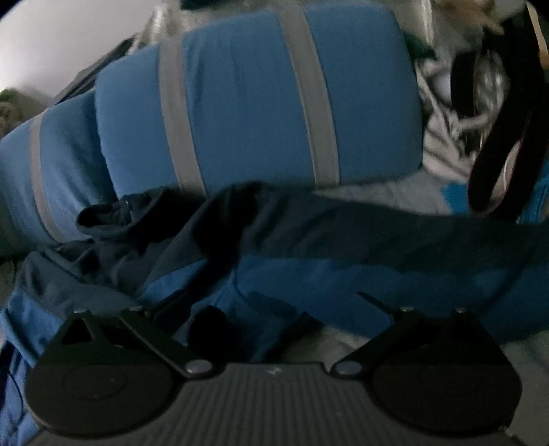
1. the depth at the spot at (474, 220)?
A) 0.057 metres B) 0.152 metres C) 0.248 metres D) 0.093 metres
C
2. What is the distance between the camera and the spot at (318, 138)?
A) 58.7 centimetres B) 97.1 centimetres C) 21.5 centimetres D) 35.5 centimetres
D
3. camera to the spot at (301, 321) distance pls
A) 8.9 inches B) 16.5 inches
A
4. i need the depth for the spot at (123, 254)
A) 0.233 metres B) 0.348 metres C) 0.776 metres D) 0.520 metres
B
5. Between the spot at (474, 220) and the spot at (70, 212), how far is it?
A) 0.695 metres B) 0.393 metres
A
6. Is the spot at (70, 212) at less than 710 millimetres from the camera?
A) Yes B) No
A
